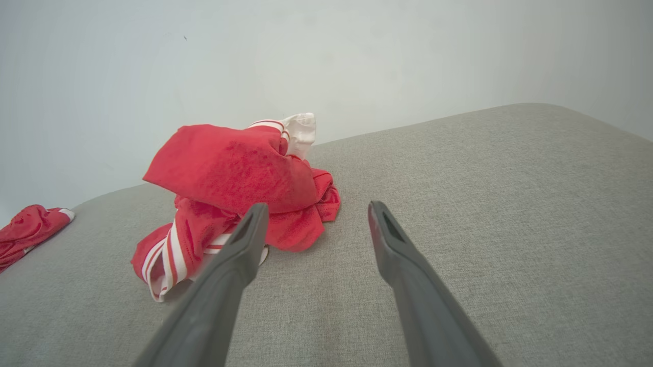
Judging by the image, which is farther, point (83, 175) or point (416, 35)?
point (83, 175)

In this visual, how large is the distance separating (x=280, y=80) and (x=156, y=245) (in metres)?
0.470

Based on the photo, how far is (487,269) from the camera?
0.602 feet

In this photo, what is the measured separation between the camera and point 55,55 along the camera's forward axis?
549 millimetres

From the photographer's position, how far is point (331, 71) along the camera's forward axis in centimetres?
55.2

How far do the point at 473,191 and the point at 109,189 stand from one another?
97.8 centimetres

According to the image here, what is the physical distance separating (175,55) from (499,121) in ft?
2.174

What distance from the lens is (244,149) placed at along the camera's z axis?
17.8 centimetres

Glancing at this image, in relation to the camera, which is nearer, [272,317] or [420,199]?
[272,317]

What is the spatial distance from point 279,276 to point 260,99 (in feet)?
1.637

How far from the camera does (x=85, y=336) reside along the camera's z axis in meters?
0.224

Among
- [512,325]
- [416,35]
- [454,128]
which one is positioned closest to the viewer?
[512,325]

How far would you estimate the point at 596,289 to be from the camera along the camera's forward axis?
0.155 metres

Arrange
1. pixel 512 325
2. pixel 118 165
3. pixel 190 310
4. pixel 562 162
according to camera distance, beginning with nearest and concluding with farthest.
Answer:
pixel 190 310 < pixel 512 325 < pixel 562 162 < pixel 118 165

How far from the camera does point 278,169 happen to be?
187 mm

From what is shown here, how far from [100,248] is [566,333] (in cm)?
49.5

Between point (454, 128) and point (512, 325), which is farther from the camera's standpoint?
point (454, 128)

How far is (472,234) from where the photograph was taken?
0.210 metres

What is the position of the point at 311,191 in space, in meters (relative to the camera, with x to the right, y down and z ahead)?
(-0.014, -0.011, 0.224)

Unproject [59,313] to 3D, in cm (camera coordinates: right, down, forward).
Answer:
(-29.2, 12.1, 25.3)

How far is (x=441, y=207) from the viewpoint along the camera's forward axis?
242mm

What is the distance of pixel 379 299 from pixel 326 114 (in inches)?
20.10

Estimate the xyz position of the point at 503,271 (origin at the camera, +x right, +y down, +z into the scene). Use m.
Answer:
(0.130, 0.051, 0.180)
